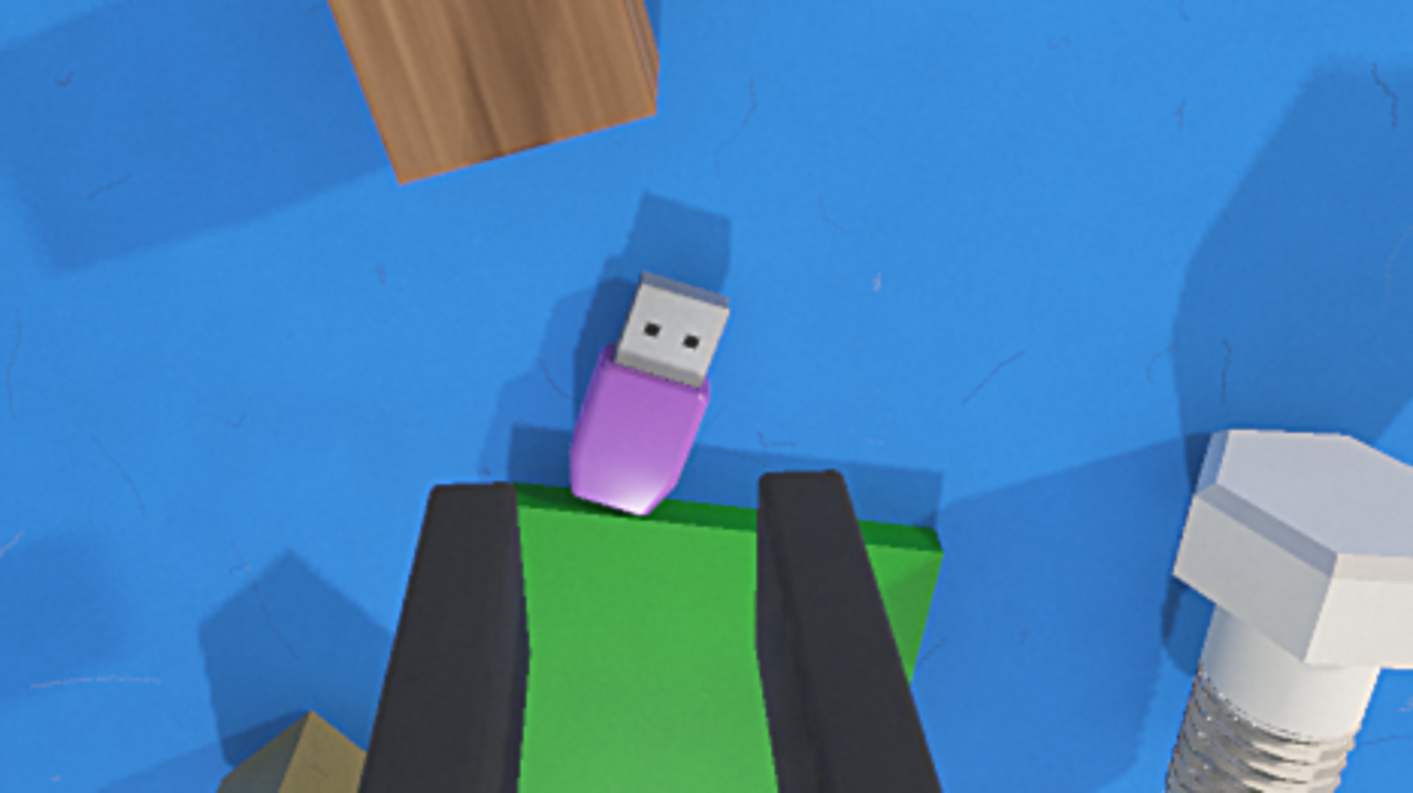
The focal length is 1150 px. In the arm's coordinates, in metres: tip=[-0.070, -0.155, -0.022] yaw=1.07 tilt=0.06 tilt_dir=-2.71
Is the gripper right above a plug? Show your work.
Plug: pixel (645, 394)
Going straight down, the gripper lands at: (650, 351)
Error right in the picture ≈ -0.001 m
Error up in the picture ≈ -0.005 m
Picture right, in the arm's axes = (cos(yaw), sin(yaw)) = (cos(1.07), sin(1.07)) = (0.480, 0.877)
Picture up, in the arm's axes = (-sin(yaw), cos(yaw)) = (-0.877, 0.480)
Move = error right · picture right + error up · picture up = -0.001 · (0.480, 0.877) + (-0.005) · (-0.877, 0.480) = (0.004, -0.003) m
Target = tip + move = (-0.070, -0.155) + (0.004, -0.003) = (-0.066, -0.158) m
Length of the move = √(0.004² + (-0.003)²) = 0.005 m
Lined up (within 0.02 m)? 0.005 < 0.02, so yes
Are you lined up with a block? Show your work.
Block: pixel (488, 7)
Going straight down, the gripper lands at: (650, 351)
Error right in the picture ≈ -0.014 m
Error up in the picture ≈ 0.048 m
Picture right, in the arm's axes = (cos(yaw), sin(yaw)) = (cos(1.07), sin(1.07)) = (0.480, 0.877)
Picture up, in the arm's axes = (-sin(yaw), cos(yaw)) = (-0.877, 0.480)
Move = error right · picture right + error up · picture up = -0.014 · (0.480, 0.877) + 0.048 · (-0.877, 0.480) = (-0.049, 0.011) m
Target = tip + move = (-0.070, -0.155) + (-0.049, 0.011) = (-0.119, -0.144) m
Length of the move = √((-0.049)² + 0.011²) = 0.050 m
Lined up (within 0.02 m)? 0.050 ≥ 0.02, so no
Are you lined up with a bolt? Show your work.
Bolt: pixel (1320, 591)
Going straight down, the gripper lands at: (650, 351)
Error right in the picture ≈ 0.076 m
Error up in the picture ≈ -0.019 m
Picture right, in the arm's axes = (cos(yaw), sin(yaw)) = (cos(1.07), sin(1.07)) = (0.480, 0.877)
Picture up, in the arm's axes = (-sin(yaw), cos(yaw)) = (-0.877, 0.480)
Move = error right · picture right + error up · picture up = 0.076 · (0.480, 0.877) + (-0.019) · (-0.877, 0.480) = (0.053, 0.058) m
Target = tip + move = (-0.070, -0.155) + (0.053, 0.058) = (-0.017, -0.097) m
Length of the move = √(0.053² + 0.058²) = 0.079 m
Lined up (within 0.02 m)? 0.079 ≥ 0.02, so no
